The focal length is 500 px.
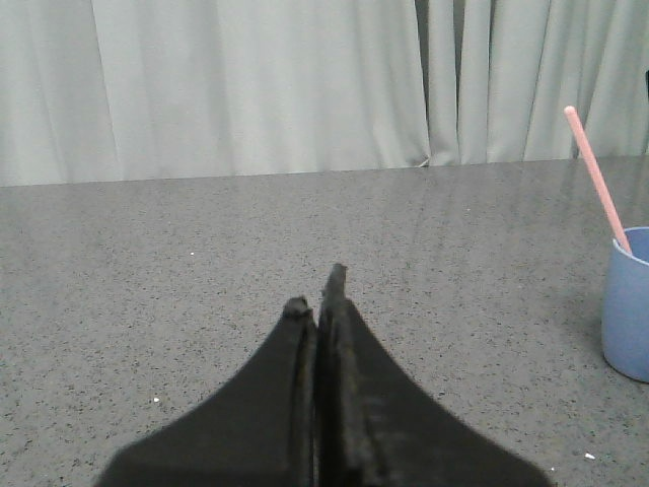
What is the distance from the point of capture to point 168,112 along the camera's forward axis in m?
0.78

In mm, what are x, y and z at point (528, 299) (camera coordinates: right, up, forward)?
(202, -78, 497)

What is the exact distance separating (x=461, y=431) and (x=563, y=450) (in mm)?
326

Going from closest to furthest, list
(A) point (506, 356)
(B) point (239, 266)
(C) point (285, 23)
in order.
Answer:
1. (A) point (506, 356)
2. (B) point (239, 266)
3. (C) point (285, 23)

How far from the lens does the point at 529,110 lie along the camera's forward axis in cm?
87.1

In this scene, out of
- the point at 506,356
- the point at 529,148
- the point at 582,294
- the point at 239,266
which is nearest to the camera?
the point at 506,356

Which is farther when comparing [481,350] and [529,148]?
[529,148]

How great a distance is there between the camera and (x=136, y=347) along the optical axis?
17.18 inches

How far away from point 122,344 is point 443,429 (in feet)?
1.41

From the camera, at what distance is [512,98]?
0.85 meters

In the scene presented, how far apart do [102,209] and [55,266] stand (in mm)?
163

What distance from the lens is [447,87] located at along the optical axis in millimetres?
827

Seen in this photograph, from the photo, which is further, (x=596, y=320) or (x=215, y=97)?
(x=215, y=97)

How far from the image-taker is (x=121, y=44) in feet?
2.40

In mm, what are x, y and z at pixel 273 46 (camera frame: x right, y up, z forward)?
(-81, 273, 780)

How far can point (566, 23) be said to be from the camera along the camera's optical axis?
2.666 feet

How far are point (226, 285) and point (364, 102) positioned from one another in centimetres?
43.5

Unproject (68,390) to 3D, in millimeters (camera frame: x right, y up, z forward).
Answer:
(-200, -132, 391)

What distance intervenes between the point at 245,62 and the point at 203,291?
0.42 metres

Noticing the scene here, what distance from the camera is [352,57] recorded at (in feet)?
2.60

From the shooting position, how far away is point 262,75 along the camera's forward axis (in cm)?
79.7

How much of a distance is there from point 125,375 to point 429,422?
39.1 cm

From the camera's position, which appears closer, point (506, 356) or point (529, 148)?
point (506, 356)
